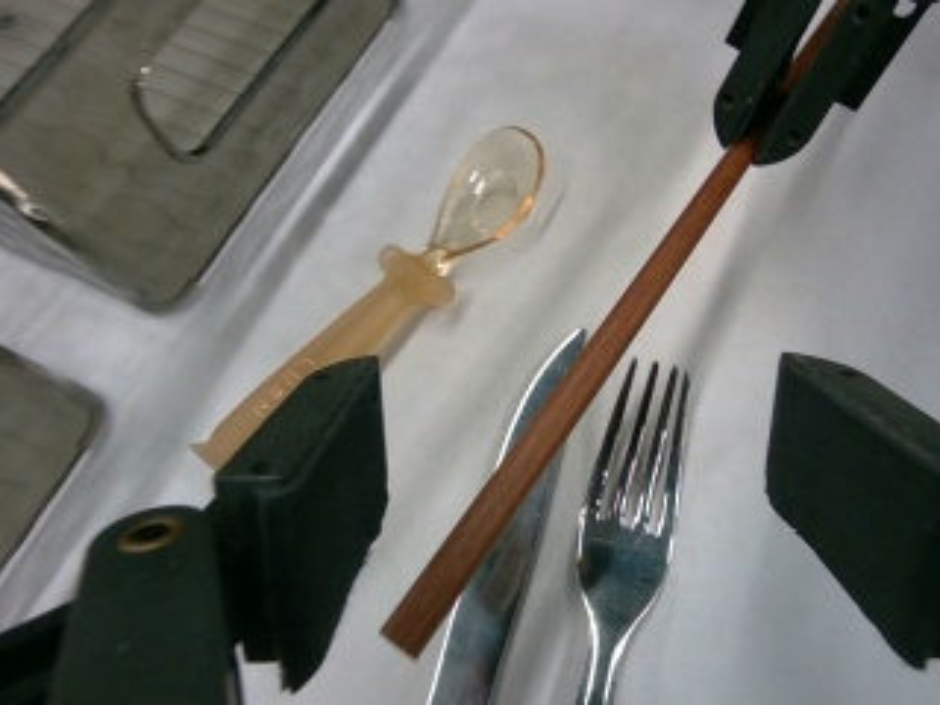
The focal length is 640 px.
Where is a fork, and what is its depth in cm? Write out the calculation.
Location: (630, 509)
Opposite edges: (581, 529), (671, 541)
Apparent size = √((671 - 581)² + (541 - 529)²) = 91 px
Actual size ≈ 2.3 cm
Distance = focal length · actual size / apparent size = 640 · 2.3 / 91 = 16.2 cm
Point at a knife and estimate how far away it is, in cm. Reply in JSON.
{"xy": [489, 606], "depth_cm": 15.6}
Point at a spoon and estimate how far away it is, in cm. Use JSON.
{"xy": [494, 183], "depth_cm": 20.6}
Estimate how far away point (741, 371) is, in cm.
18.0
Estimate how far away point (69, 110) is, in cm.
13.3
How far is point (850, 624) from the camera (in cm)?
15.4
